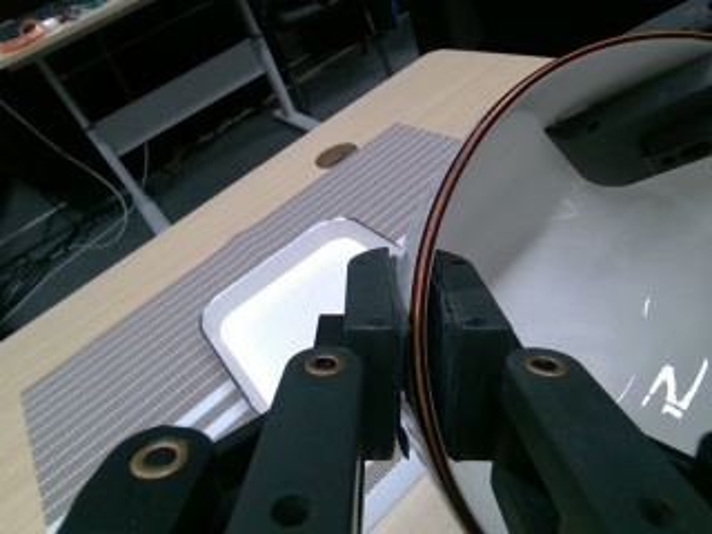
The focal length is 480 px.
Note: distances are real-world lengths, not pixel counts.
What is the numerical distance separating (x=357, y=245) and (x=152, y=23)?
1834mm

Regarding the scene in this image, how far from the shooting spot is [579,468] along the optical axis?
0.05 m

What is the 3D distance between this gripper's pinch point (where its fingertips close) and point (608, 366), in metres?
0.07

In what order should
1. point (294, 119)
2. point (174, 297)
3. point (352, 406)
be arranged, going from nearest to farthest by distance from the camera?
point (352, 406), point (174, 297), point (294, 119)

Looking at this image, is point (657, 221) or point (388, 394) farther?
point (657, 221)

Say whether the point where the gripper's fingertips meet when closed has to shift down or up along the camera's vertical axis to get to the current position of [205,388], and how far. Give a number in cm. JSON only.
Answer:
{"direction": "down", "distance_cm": 7.9}

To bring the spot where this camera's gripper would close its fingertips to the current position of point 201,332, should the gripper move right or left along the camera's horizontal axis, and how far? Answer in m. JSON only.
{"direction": "left", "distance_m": 0.127}

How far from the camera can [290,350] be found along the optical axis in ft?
1.13

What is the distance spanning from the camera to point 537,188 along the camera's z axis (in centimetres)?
11.8

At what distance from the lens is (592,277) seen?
0.14m

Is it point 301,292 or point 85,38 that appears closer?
point 301,292

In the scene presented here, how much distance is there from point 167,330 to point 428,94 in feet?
1.29

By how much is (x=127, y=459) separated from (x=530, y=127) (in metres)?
0.09

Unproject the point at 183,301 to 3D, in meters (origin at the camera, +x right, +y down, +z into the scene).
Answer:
(-0.152, 0.030, 0.430)

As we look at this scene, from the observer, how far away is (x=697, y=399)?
0.432 feet

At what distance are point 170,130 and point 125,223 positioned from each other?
0.50 meters

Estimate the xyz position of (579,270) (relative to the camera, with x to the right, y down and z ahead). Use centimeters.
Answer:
(6.3, 0.1, 13.5)

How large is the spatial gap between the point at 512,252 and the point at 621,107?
0.05m

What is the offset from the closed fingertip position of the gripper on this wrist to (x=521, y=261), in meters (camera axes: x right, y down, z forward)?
(0.034, -0.009, 0.020)

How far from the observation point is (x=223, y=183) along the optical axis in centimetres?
201.6

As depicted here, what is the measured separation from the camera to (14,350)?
18.13 inches

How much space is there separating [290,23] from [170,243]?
1.83m

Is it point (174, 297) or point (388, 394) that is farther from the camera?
point (174, 297)

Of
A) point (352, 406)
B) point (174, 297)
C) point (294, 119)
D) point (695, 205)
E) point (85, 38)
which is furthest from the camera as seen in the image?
point (294, 119)

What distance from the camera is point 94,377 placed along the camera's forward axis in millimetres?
394

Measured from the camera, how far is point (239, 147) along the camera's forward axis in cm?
222.4

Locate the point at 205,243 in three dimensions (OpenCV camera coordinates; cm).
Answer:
(-15.1, -2.4, 49.0)
